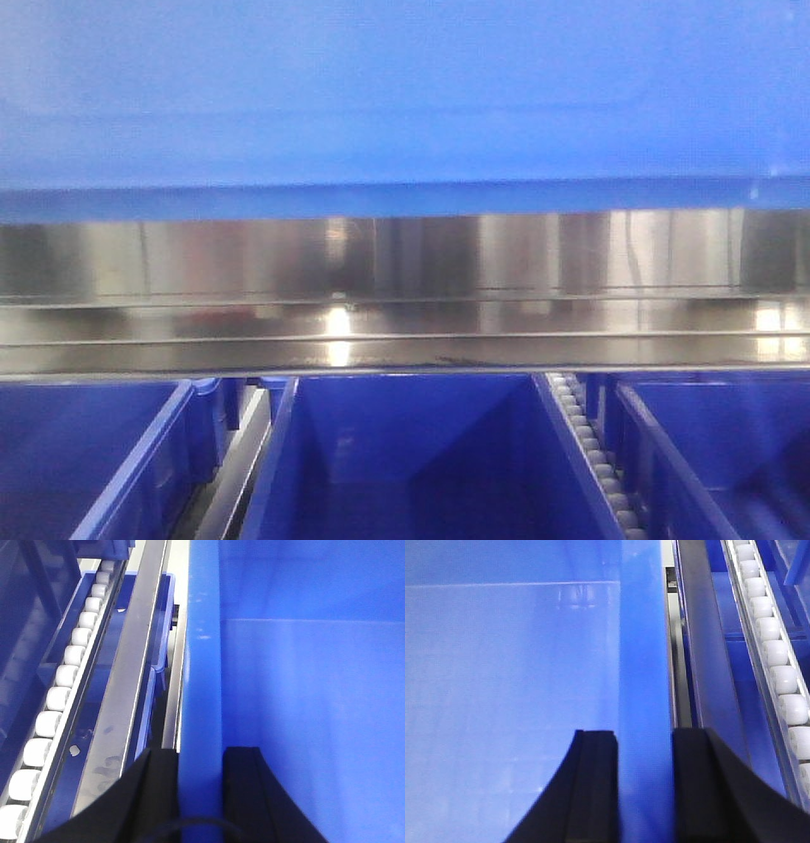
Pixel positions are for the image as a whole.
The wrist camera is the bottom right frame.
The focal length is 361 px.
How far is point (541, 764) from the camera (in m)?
0.254
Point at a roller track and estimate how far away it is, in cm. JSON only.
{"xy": [776, 674], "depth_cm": 40.7}
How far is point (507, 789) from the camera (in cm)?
25.1
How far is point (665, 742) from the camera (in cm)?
11.1
